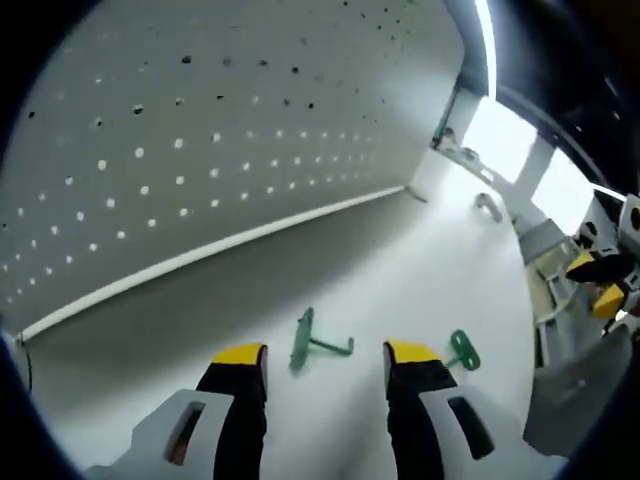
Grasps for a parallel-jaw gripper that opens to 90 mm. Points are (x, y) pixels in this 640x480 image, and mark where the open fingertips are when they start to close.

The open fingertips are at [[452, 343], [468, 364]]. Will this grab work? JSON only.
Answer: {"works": false, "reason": "too_narrow"}

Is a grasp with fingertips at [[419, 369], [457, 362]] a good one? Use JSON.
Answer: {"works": false, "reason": "misses"}

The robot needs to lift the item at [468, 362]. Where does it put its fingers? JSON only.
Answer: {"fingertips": [[441, 317], [478, 389]]}

